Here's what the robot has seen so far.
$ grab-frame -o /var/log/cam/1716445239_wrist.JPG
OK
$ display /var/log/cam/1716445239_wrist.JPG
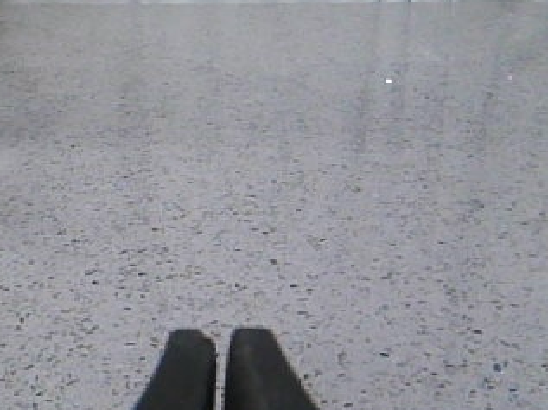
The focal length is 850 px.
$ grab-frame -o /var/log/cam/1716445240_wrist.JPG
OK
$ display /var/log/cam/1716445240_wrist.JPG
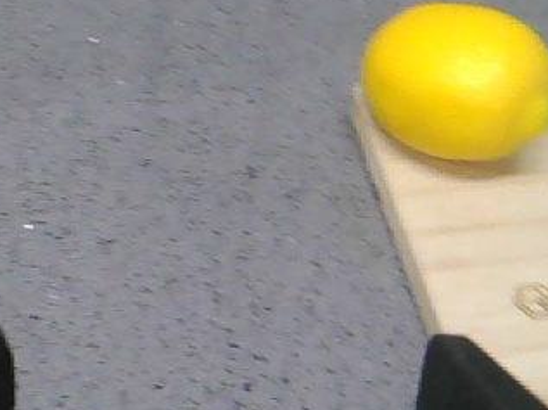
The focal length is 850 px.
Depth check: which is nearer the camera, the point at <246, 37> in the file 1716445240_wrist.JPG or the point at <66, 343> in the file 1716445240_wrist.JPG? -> The closer one is the point at <66, 343> in the file 1716445240_wrist.JPG.
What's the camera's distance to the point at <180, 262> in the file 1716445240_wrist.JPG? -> 0.364 m, roughly.
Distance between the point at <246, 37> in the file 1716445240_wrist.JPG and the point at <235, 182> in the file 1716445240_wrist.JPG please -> Looks like 0.109 m.
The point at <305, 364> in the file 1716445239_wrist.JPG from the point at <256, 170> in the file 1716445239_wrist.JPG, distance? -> That's roughly 0.143 m.
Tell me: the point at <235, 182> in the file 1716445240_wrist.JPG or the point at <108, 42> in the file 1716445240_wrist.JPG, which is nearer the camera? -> It's the point at <235, 182> in the file 1716445240_wrist.JPG.
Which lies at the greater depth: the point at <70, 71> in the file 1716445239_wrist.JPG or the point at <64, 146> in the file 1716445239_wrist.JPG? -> That's the point at <70, 71> in the file 1716445239_wrist.JPG.
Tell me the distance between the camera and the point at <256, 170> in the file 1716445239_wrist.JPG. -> Its depth is about 0.393 m.
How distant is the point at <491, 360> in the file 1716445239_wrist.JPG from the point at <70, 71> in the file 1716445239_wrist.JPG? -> Around 0.347 m.
